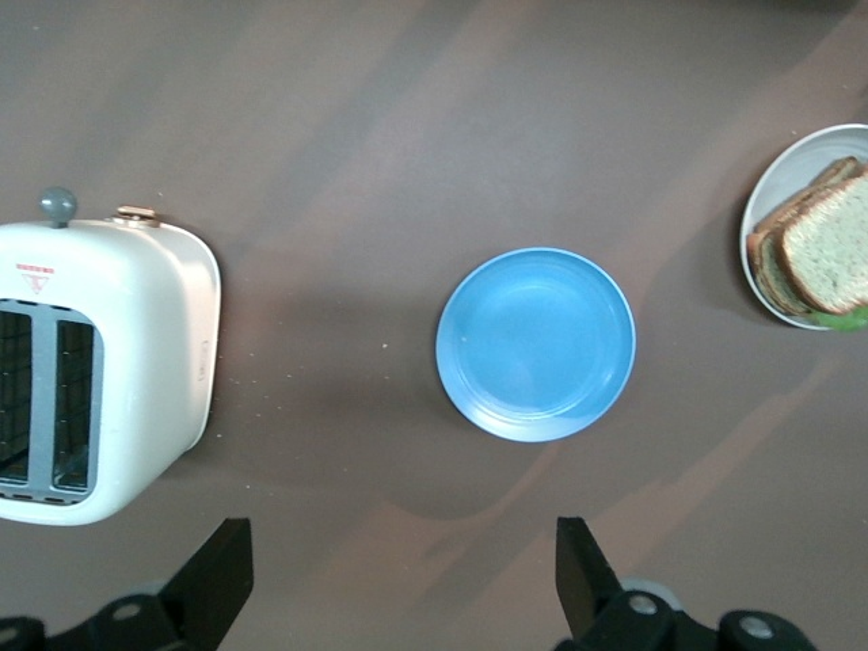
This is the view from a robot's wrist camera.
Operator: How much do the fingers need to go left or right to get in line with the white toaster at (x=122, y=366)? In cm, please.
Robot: left by 21.4
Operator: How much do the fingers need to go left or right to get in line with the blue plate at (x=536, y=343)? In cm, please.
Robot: right by 11.1
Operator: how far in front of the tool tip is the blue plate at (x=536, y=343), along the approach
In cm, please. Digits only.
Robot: 38.3
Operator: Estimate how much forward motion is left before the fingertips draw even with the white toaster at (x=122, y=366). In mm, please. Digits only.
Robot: 207
